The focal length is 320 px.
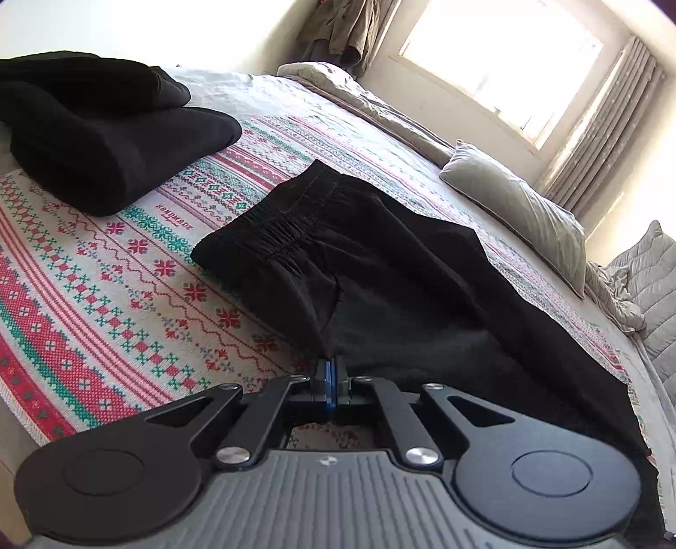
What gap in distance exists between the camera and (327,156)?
1.624ft

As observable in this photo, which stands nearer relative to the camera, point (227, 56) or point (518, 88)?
point (227, 56)

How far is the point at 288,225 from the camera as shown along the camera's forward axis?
0.915 ft

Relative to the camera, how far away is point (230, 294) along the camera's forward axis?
21.0 cm

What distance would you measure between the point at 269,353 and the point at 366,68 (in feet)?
8.214

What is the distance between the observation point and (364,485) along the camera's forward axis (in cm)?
5.1

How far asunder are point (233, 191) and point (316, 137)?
0.992 ft

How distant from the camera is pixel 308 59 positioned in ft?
6.248

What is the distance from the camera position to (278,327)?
0.199 m

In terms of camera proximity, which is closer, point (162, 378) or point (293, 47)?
point (162, 378)

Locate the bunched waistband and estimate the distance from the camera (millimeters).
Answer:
(273, 227), 266 millimeters

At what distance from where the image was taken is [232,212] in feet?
0.924

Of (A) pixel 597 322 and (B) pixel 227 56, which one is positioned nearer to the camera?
(A) pixel 597 322

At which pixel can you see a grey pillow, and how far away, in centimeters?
[514,210], 87.5 centimeters

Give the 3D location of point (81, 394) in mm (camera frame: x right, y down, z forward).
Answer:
(-122, 56, 108)

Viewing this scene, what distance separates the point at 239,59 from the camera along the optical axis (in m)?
1.561

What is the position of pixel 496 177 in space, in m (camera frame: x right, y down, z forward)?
(0.499, -0.309, 0.894)

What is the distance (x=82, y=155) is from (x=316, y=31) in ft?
7.476

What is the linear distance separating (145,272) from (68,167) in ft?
0.379

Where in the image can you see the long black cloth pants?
[381,261]
